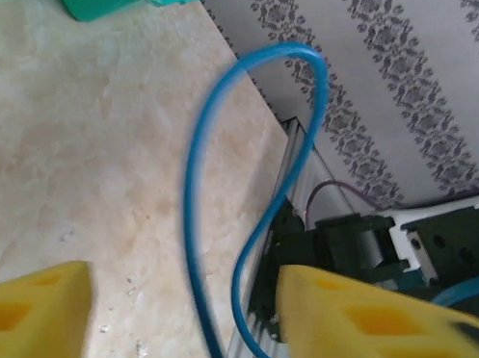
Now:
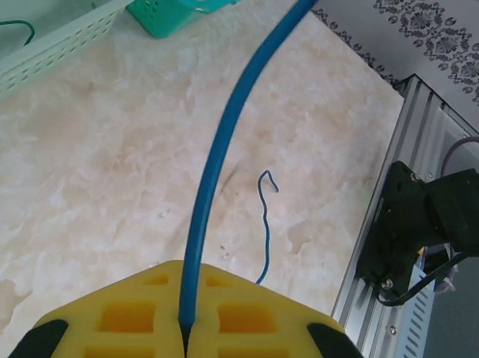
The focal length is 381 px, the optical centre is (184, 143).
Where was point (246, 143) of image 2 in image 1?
[160, 161]
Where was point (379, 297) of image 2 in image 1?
[267, 332]
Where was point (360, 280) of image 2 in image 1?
[252, 315]
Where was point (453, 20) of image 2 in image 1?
[335, 76]
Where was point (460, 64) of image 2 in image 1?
[332, 116]
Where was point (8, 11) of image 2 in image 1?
out of view
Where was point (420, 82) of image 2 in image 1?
[299, 125]
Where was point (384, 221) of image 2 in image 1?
[273, 254]
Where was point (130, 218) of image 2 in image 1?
[23, 241]
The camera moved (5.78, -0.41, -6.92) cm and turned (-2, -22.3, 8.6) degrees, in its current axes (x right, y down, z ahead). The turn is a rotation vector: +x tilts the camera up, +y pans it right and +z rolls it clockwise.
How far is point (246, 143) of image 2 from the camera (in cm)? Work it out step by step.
In image 1: (160, 161)
Lens distortion: small
Without the rotation = (160, 161) rotated by (2, 22.3, -8.6) degrees = (314, 140)
Shift in x = 314 - 246 = 68 px
Pixels from centre = 314 - 184 = 130 px
Depth = (focal length × move right - pixels from centre × move ahead) / shift = (381 × 5.78 - 130 × (-6.92)) / 68 = (2202.18 - (-899.6)) / 68 = 3101.78 / 68 = 45.6 cm
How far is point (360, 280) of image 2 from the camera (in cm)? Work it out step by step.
In image 1: (252, 315)
Lens distortion: small
Without the rotation = (252, 315) rotated by (2, 22.3, -8.6) degrees = (453, 302)
Shift in x = 453 - 360 = 93 px
Pixels from centre = 453 - 184 = 269 px
Depth = (focal length × move right - pixels from centre × move ahead) / shift = (381 × 5.78 - 269 × (-6.92)) / 93 = (2202.18 - (-1861.48)) / 93 = 4063.66 / 93 = 43.7 cm
